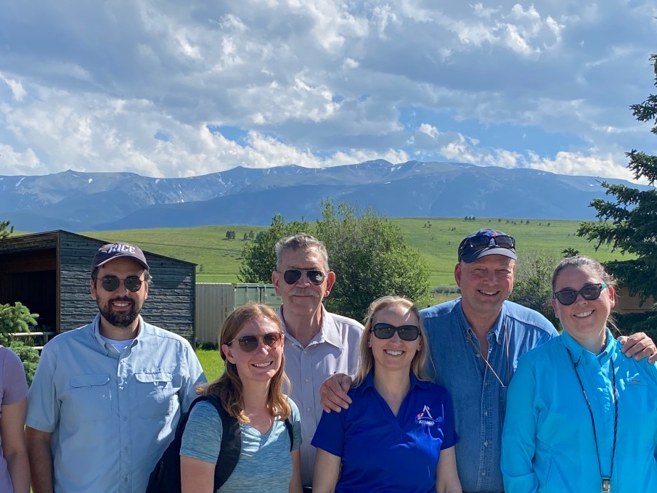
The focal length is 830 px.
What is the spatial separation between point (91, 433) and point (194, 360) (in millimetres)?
592

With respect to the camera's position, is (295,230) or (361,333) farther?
(295,230)

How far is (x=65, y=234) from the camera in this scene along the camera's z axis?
20585 mm

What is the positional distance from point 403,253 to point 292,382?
46481 mm

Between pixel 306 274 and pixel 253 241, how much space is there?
219 feet

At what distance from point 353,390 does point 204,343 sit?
3488 centimetres

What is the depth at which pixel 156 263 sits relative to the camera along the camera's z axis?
26233 millimetres

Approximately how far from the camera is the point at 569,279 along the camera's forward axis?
355 centimetres

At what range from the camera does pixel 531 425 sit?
3.42 metres

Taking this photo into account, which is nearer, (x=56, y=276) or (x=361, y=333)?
(x=361, y=333)

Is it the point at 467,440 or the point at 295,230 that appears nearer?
the point at 467,440

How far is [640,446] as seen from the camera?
3357 millimetres

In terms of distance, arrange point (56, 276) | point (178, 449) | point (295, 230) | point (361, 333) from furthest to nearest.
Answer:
1. point (295, 230)
2. point (56, 276)
3. point (361, 333)
4. point (178, 449)

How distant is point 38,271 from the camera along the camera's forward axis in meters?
23.3

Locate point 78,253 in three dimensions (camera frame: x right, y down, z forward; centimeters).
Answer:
(-649, 20, 2131)

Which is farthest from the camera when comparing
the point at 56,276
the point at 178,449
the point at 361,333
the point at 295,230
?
the point at 295,230

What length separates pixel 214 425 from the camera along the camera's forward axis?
3.02m

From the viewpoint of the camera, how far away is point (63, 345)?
3.39 m

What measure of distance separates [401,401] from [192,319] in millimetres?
25907

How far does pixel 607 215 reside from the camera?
23562 mm

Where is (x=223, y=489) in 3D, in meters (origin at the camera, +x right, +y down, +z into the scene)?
(-0.40, 0.92, 3.04)

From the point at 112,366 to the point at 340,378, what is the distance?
0.96 meters

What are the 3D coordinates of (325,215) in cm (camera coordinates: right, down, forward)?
(-28, -179, 5358)
